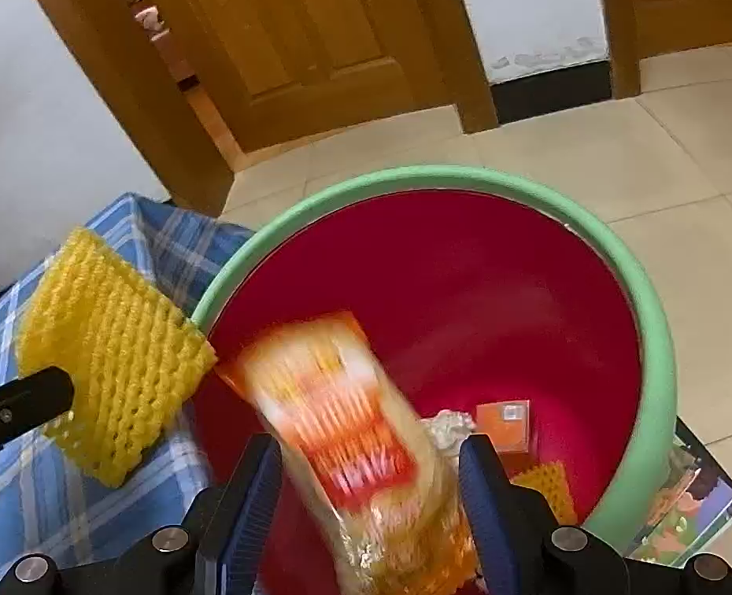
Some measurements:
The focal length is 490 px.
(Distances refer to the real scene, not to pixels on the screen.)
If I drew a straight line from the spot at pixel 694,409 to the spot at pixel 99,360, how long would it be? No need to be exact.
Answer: Close to 0.76 meters.
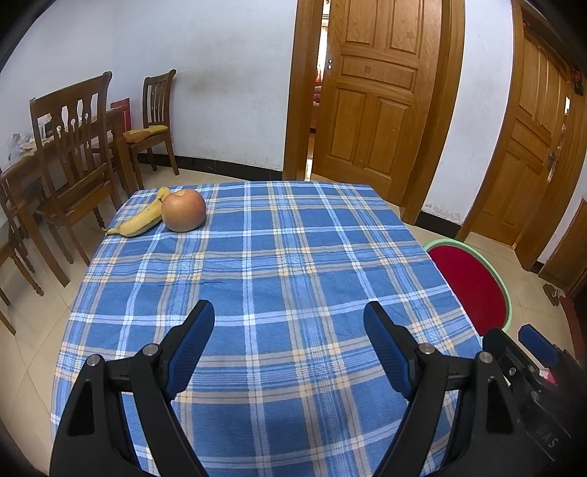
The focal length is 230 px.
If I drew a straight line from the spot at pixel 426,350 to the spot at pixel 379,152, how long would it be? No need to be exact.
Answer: Close to 1.66 meters.
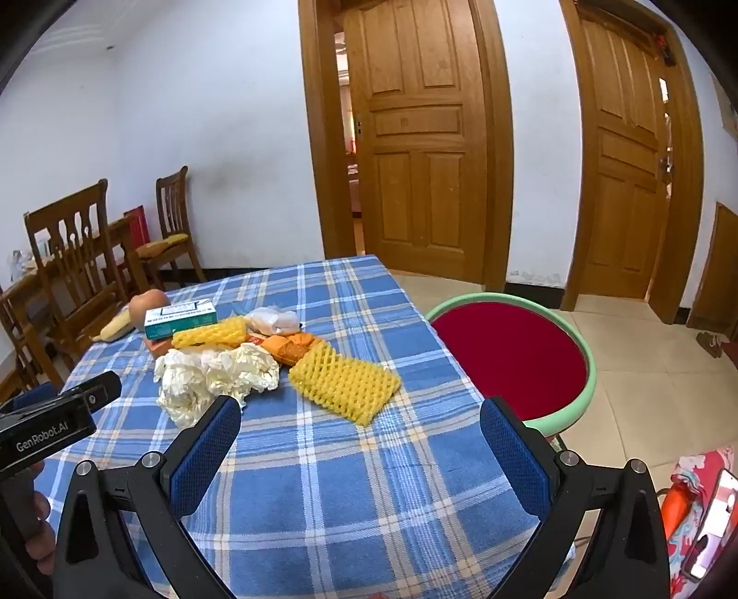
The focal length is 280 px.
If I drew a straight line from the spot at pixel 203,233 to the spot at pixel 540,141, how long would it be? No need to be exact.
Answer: Close to 2.10 meters.
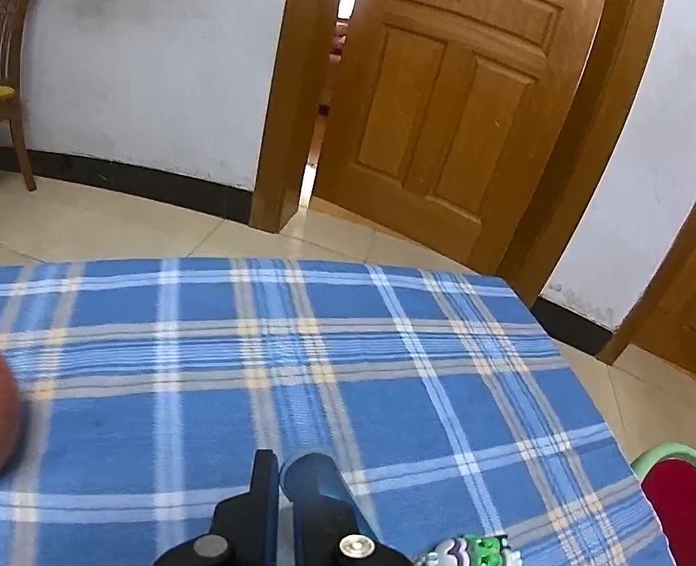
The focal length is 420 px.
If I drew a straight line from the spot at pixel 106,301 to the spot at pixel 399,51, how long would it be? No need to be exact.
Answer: Close to 1.40 meters.
